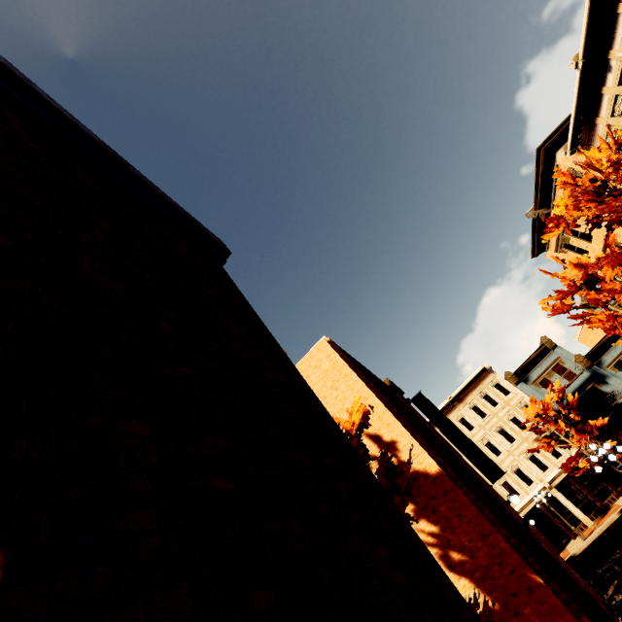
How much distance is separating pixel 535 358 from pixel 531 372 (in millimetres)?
1502

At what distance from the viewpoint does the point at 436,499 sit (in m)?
8.44

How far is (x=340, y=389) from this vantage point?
37.2 ft

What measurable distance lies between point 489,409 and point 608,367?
1040cm

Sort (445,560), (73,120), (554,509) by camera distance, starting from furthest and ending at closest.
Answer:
(554,509) → (445,560) → (73,120)

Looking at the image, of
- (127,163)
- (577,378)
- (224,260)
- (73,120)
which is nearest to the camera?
(73,120)

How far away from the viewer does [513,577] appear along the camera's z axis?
23.2 ft

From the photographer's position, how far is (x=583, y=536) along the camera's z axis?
875 inches

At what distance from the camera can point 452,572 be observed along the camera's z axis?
7629 mm

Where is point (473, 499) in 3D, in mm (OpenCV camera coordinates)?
(4298, 4965, 8211)

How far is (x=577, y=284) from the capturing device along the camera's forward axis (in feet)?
61.8

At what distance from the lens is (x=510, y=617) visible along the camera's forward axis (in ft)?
22.4

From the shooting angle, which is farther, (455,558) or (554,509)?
(554,509)

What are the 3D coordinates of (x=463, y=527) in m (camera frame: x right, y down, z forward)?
(3.87, 5.50, 7.91)

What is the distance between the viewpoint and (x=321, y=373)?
12062mm

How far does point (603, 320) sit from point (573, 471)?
15.0 meters

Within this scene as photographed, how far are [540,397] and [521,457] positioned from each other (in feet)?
19.0

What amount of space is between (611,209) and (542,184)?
12.2m

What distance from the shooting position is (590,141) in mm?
17141

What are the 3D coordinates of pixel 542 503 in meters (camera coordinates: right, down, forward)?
(19.51, 16.23, 26.17)

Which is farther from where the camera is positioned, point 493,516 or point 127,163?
point 493,516

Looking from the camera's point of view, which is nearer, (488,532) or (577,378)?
(488,532)

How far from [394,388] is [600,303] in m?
12.7
